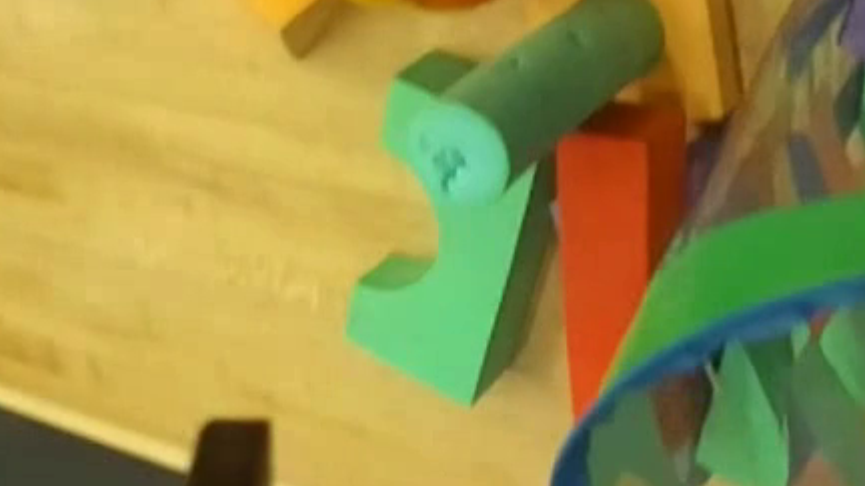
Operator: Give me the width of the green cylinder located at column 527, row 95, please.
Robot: ~3.4 cm
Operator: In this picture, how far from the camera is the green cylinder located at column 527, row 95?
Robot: ~48.3 cm
